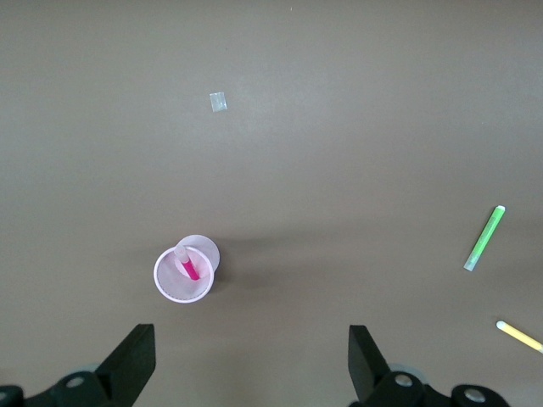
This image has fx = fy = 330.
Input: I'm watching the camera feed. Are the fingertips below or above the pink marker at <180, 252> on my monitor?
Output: Below
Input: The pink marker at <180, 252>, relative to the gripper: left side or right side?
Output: Left
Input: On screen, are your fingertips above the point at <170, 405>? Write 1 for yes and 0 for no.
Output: 1
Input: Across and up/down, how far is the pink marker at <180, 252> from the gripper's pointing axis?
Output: 0.129 metres left / 0.032 metres down
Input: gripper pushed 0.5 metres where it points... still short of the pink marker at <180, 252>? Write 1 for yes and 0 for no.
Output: 0
